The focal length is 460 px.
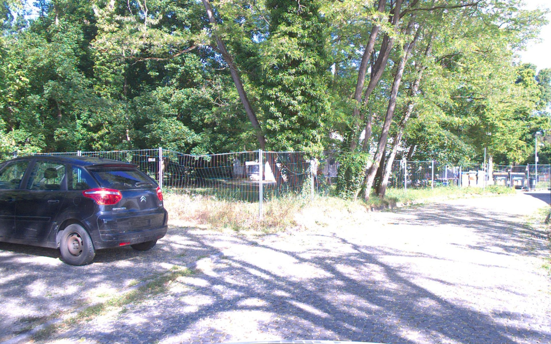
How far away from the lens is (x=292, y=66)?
1502 cm

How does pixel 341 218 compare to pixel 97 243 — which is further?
pixel 341 218

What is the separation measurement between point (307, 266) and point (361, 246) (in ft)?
7.62

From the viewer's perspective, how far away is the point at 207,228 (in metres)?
12.0

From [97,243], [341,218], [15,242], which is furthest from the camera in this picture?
[341,218]

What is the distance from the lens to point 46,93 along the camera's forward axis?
1036 inches

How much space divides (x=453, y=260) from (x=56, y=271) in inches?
261

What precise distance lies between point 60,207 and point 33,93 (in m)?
26.1

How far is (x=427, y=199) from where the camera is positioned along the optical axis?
25226 mm

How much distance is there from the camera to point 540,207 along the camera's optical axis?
69.4 ft

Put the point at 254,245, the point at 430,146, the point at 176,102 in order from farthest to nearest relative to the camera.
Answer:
the point at 176,102, the point at 430,146, the point at 254,245

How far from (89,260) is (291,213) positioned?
644cm

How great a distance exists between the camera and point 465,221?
572 inches

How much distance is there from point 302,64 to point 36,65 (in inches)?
731

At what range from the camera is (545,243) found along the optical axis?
36.0 ft

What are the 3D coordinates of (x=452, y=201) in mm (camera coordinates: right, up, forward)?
(8932, -1603, 24037)

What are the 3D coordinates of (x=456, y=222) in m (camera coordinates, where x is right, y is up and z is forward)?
(5.35, -1.56, 14.08)

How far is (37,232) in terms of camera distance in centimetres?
745

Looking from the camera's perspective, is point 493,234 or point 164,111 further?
point 164,111

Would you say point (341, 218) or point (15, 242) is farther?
point (341, 218)

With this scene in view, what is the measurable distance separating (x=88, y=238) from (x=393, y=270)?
476 cm

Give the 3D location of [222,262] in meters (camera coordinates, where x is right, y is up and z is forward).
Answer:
(-1.01, -1.56, 8.11)

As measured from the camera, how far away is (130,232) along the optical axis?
745 cm
